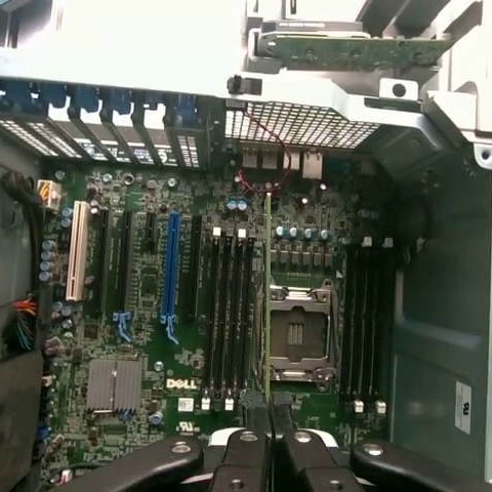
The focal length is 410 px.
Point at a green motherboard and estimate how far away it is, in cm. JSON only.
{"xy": [147, 369], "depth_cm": 35.8}
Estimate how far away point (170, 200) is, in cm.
36.9
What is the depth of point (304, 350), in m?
0.367
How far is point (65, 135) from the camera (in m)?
0.295
